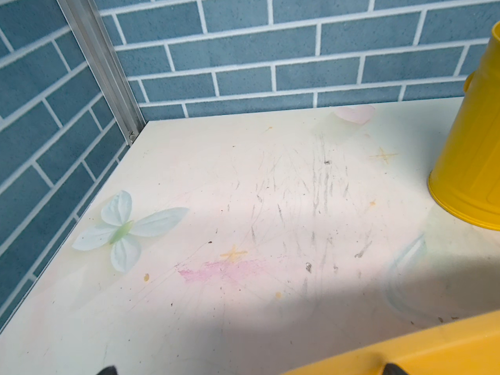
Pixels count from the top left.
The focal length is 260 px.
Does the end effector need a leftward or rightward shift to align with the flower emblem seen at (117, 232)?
left
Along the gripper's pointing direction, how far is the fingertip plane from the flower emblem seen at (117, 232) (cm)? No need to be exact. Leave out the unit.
17
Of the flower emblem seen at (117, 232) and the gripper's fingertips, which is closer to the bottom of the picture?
the gripper's fingertips
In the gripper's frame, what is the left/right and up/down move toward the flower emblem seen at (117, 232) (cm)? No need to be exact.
13 left and 5 down
